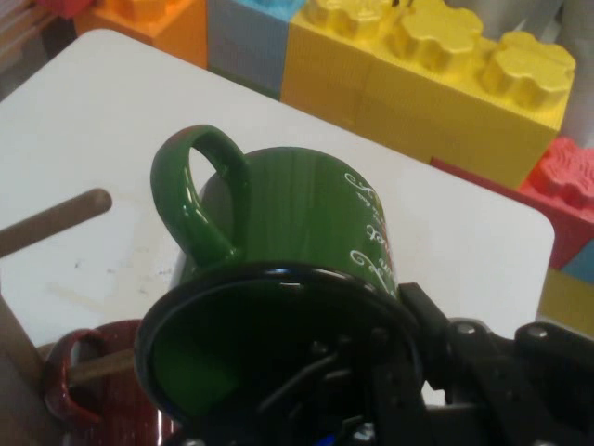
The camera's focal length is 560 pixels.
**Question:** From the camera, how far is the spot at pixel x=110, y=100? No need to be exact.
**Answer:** 0.63 m

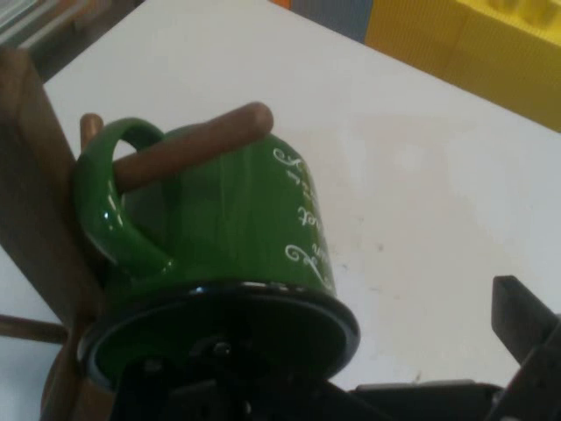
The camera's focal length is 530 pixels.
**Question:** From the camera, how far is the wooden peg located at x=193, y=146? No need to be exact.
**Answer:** 0.14 m

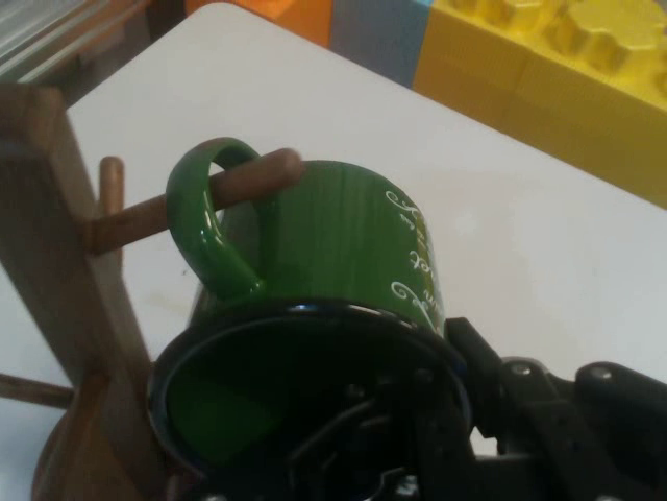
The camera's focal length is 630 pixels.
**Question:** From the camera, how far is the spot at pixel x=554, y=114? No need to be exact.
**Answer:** 0.90 m

